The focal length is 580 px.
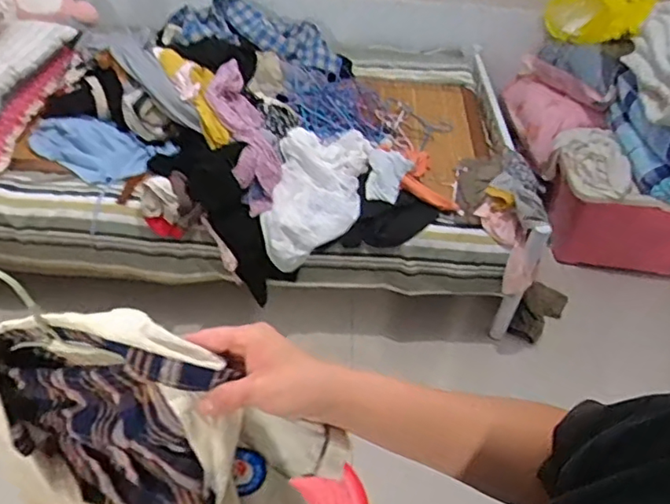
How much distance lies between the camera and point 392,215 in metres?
1.818

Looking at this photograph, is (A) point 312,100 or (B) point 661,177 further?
(A) point 312,100

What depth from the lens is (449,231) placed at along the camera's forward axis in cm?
179.0

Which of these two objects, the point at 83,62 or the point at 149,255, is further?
the point at 83,62

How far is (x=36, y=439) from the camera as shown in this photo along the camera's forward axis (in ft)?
1.828

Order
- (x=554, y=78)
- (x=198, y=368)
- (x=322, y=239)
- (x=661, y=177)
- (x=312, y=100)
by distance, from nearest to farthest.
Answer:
(x=198, y=368) < (x=322, y=239) < (x=661, y=177) < (x=312, y=100) < (x=554, y=78)

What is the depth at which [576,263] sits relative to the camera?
2.370 m

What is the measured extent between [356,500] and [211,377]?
0.907 metres

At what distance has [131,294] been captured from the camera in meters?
1.987

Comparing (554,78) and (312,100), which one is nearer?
(312,100)

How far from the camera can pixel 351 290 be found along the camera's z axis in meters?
1.901

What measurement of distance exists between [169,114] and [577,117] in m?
1.660

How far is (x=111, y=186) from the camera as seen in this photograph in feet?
5.991

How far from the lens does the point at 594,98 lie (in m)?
2.377

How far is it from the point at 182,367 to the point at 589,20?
2514mm

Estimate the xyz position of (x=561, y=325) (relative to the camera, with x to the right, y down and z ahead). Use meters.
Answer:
(0.847, 0.274, 2.168)

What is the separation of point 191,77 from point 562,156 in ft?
4.649

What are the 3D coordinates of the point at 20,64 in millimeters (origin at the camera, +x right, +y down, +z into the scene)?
(-1082, -642, 1994)

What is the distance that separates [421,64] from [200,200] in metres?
1.511

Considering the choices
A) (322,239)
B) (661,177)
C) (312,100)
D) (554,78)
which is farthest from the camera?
(554,78)

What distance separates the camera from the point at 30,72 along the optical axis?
2.039 m

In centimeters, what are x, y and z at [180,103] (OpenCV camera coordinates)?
(-50.3, -48.2, 189.0)

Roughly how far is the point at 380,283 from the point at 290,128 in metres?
0.598
